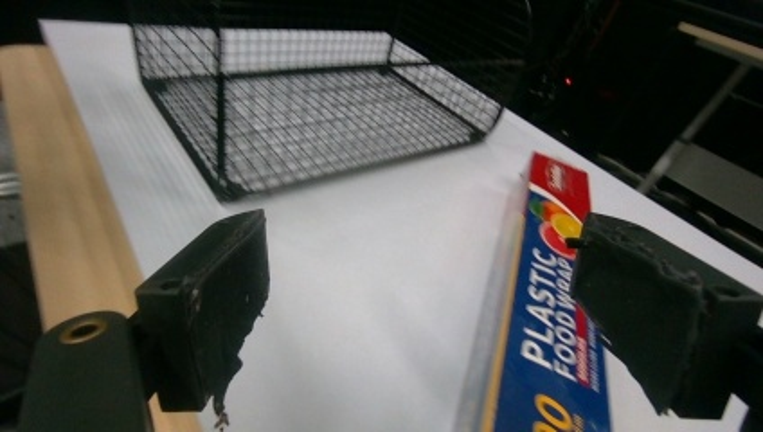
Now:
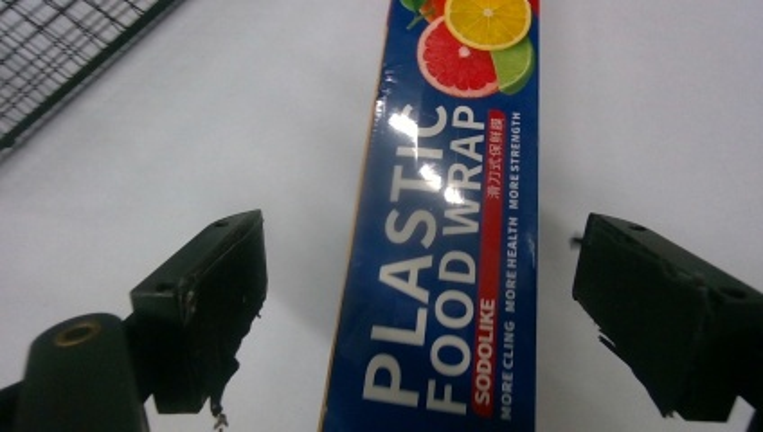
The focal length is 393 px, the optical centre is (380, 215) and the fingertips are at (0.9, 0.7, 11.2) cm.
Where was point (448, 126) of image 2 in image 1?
[556, 264]
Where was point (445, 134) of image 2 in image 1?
[555, 266]
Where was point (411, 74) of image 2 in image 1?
[538, 239]
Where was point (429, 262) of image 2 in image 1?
[551, 312]
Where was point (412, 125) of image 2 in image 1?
[539, 257]
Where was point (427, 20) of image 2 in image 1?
[542, 220]
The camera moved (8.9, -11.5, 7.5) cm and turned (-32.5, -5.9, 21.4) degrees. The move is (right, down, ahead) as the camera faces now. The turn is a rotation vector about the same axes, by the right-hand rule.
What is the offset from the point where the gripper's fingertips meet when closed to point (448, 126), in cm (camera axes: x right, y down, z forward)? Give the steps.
Same point in image 1: (556, 264)
Lens distortion: small
Corrected for the turn = (556, 264) rotated by (32.5, 5.9, -21.4) degrees = (600, -68)
Disparity in y = -68 - 126 = -194 px
Pixels from centre = -68 - 215 = -283 px
Depth = (focal length × move down - pixels from centre × move ahead) / disparity = (393 × (-11.5) - (-283) × 7.5) / (-194) = (-4519.5 - (-2122.5)) / (-194) = -2397 / (-194) = 12.4 cm
Right of the camera = (x - centre x) × depth / focal length = (448 - 380) × 12.4 / 393 = 2.1 cm
Down from the camera = (y - centre y) × depth / focal length = (126 - 215) × 12.4 / 393 = -2.8 cm
From the fingertips = (right, down, depth) - fingertips = (2.1, -2.8, 12.4) - (0.9, 0.7, 11.2) = (1.2, -3.5, 1.2) cm
Between the fingers? no
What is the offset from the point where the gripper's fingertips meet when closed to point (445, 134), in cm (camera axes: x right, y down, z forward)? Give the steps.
Same point in image 1: (555, 266)
Lens distortion: small
Corrected for the turn = (555, 266) rotated by (32.5, 5.9, -21.4) degrees = (598, -65)
Disparity in y = -65 - 134 = -199 px
Pixels from centre = -65 - 215 = -280 px
Depth = (focal length × move down - pixels from centre × move ahead) / disparity = (393 × (-11.5) - (-280) × 7.5) / (-199) = (-4519.5 - (-2100)) / (-199) = -2419.5 / (-199) = 12.2 cm
Right of the camera = (x - centre x) × depth / focal length = (445 - 380) × 12.2 / 393 = 2.0 cm
Down from the camera = (y - centre y) × depth / focal length = (134 - 215) × 12.2 / 393 = -2.5 cm
From the fingertips = (right, down, depth) - fingertips = (2.0, -2.5, 12.2) - (0.9, 0.7, 11.2) = (1.1, -3.2, 1.0) cm
Between the fingers? no
